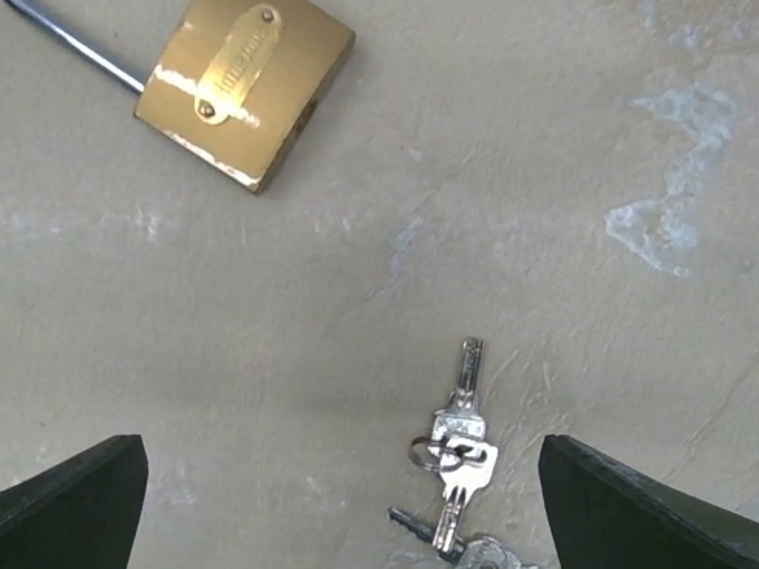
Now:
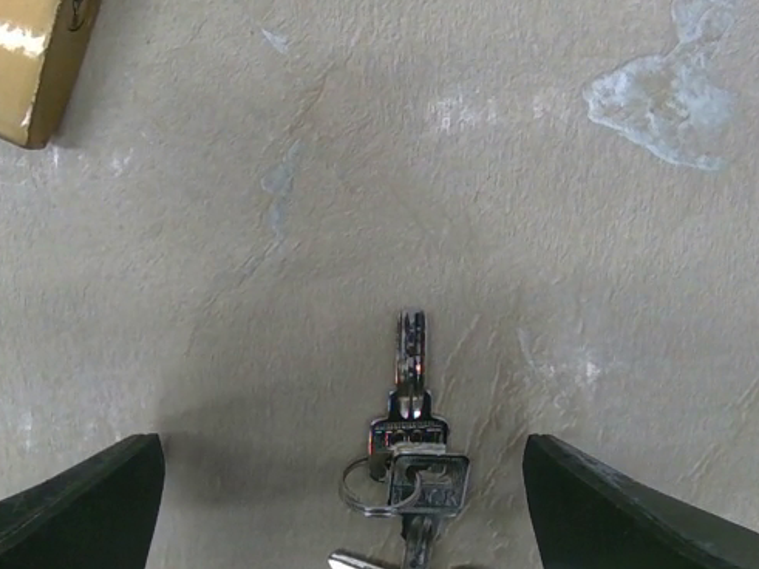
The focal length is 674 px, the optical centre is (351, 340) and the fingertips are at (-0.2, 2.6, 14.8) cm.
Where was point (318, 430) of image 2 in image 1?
[396, 413]
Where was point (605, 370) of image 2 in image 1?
[600, 401]
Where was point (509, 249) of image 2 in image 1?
[544, 308]
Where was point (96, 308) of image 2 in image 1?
[264, 303]
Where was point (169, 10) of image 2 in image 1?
[353, 126]
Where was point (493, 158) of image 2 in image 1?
[542, 247]
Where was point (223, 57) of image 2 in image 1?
[381, 159]
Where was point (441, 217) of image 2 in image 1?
[502, 280]
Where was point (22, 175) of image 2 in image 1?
[238, 211]
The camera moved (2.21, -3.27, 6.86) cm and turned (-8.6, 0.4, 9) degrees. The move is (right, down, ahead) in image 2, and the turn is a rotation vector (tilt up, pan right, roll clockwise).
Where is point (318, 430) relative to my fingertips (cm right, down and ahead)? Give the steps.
Same point in image 1: (396, 413)
Lens distortion: small
Corrected for the turn = (396, 413) rotated by (8.6, -0.4, -9) degrees = (394, 304)
Shift in y = 304 - 430 = -126 px
Pixels from centre = 304 - 340 = -36 px
Depth = (focal length * move down - pixels from centre * move ahead) / shift = (674 * (-3.27) - (-36) * 6.86) / (-126) = (-2203.98 - (-246.96)) / (-126) = -1957.02 / (-126) = 15.5 cm
Right of the camera = (x - centre x) * depth / focal length = (318 - 351) * 15.5 / 674 = -0.8 cm
Down from the camera = (y - centre y) * depth / focal length = (430 - 340) * 15.5 / 674 = 2.1 cm
From the fingertips = (right, down, depth) - fingertips = (-0.8, 2.1, 15.5) - (-0.2, 2.6, 14.8) = (-0.6, -0.5, 0.7) cm
Would the fingertips close on that exact spot? maybe
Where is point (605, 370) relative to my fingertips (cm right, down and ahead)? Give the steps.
Same point in image 1: (600, 401)
Lens distortion: small
Corrected for the turn = (600, 401) rotated by (8.6, -0.4, -9) degrees = (594, 261)
Shift in y = 261 - 370 = -109 px
Pixels from centre = 261 - 340 = -79 px
Depth = (focal length * move down - pixels from centre * move ahead) / shift = (674 * (-3.27) - (-79) * 6.86) / (-109) = (-2203.98 - (-541.94)) / (-109) = -1662.04 / (-109) = 15.2 cm
Right of the camera = (x - centre x) * depth / focal length = (605 - 351) * 15.2 / 674 = 5.7 cm
Down from the camera = (y - centre y) * depth / focal length = (370 - 340) * 15.2 / 674 = 0.7 cm
From the fingertips = (right, down, depth) - fingertips = (5.7, 0.7, 15.2) - (-0.2, 2.6, 14.8) = (5.9, -1.9, 0.4) cm
Would the fingertips close on that exact spot? no
